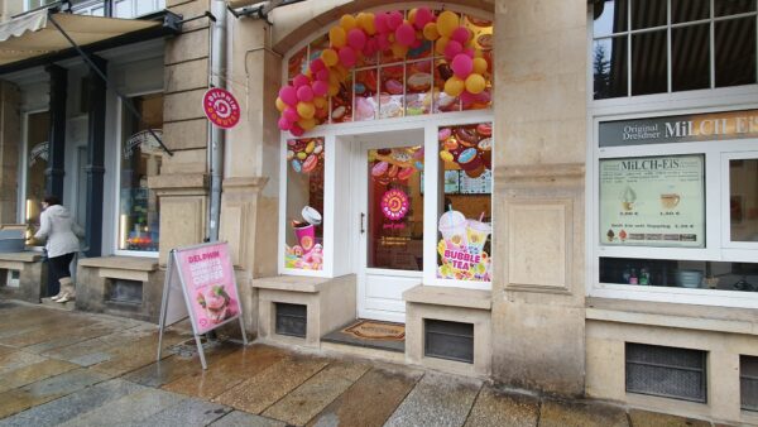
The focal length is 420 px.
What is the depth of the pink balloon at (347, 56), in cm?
469.7
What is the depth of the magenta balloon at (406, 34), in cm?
439.5
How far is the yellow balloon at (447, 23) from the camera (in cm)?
417.6
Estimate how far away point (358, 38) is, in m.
4.543
